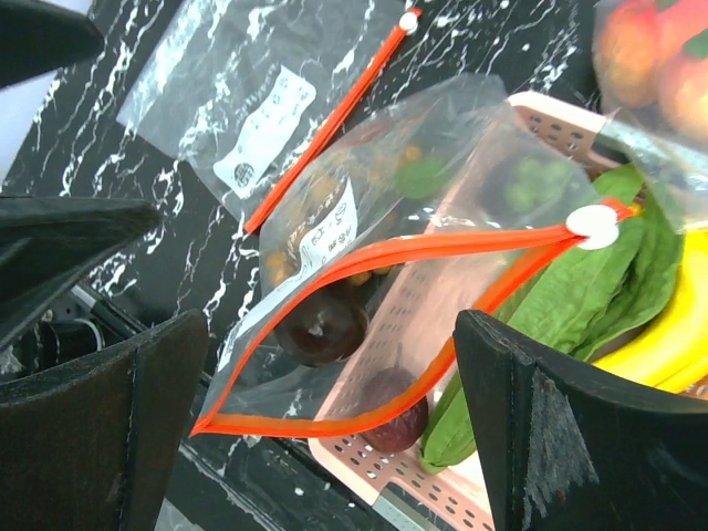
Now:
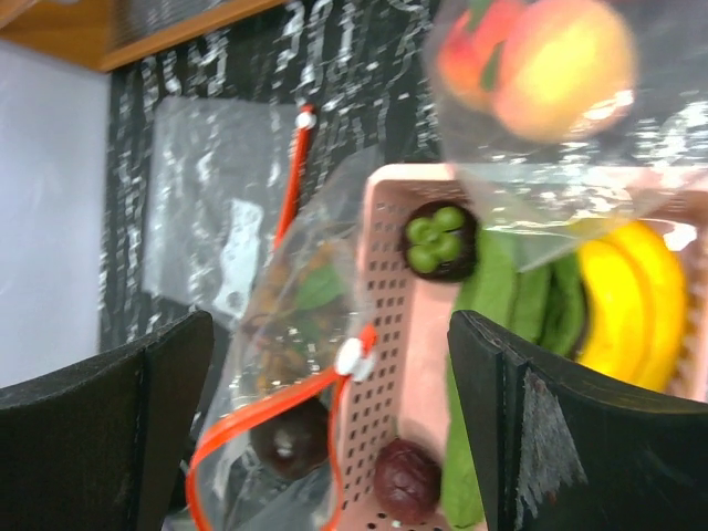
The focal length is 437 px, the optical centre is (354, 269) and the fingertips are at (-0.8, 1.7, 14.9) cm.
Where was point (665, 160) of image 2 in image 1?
out of view
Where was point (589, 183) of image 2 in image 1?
out of view
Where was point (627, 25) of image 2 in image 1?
out of view
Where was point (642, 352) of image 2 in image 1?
out of view
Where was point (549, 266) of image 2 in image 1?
[637, 249]
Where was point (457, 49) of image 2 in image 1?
[639, 18]
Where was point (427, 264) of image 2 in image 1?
[524, 205]
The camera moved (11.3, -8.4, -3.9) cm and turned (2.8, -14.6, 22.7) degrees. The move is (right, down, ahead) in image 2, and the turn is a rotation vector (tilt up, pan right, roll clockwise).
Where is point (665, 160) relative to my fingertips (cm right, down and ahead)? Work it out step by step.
Match in image 1: out of view, so can't triangulate
Estimated depth ≈ 20.8 cm
Right of the camera ≈ 15.0 cm
Down from the camera ≈ -5.2 cm
From the fingertips = (right, down, depth) - fingertips = (15.0, -5.2, 20.8) - (-0.8, 1.7, 14.9) = (15.8, -6.9, 5.9) cm
Between the fingers? no
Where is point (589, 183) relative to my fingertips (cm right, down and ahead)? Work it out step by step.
Match in image 1: out of view, so can't triangulate
Estimated depth ≈ 23.2 cm
Right of the camera = (x - centre x) · depth / focal length = (589 - 354) · 23.2 / 437 = 12.5 cm
Down from the camera = (y - centre y) · depth / focal length = (183 - 269) · 23.2 / 437 = -4.6 cm
From the fingertips = (right, down, depth) - fingertips = (12.5, -4.6, 23.2) - (-0.8, 1.7, 14.9) = (13.3, -6.3, 8.3) cm
Between the fingers? no
